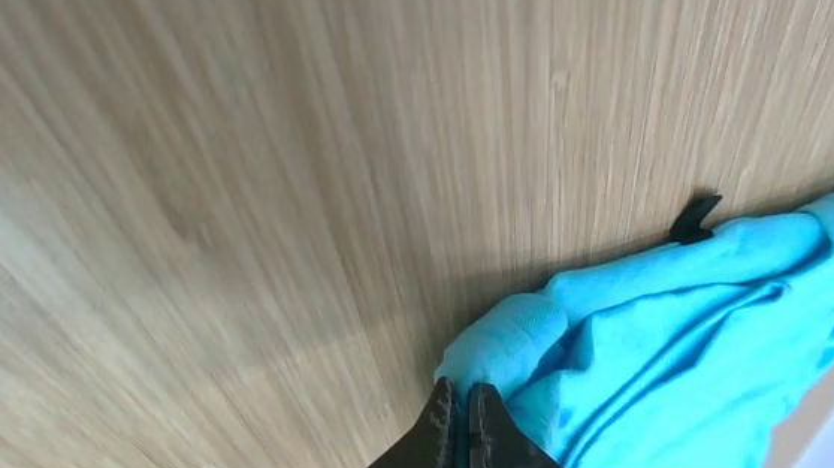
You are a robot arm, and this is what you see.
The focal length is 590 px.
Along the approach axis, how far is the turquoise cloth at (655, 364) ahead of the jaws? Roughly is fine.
6 cm from the fingertips.

